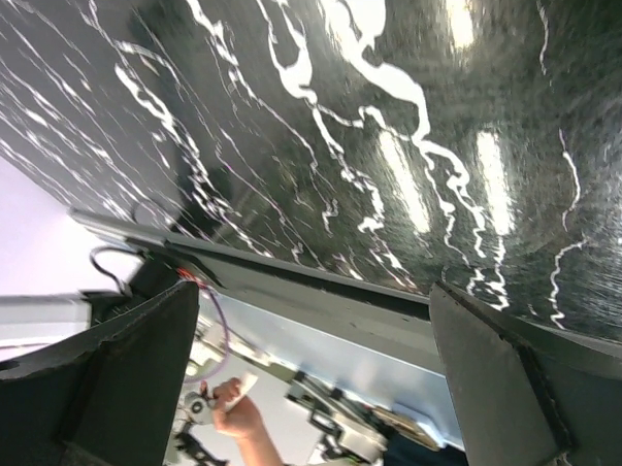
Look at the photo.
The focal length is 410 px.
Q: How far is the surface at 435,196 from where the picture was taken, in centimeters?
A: Estimated at 19.2 centimeters.
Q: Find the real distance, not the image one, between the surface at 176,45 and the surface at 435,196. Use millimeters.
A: That's roughly 146 millimeters.
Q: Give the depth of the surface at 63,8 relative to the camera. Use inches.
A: 8.7 inches from the camera.
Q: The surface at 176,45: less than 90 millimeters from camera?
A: No
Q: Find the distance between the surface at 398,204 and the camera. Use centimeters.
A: About 21.3 centimeters from the camera.
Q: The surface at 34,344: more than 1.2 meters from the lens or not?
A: No
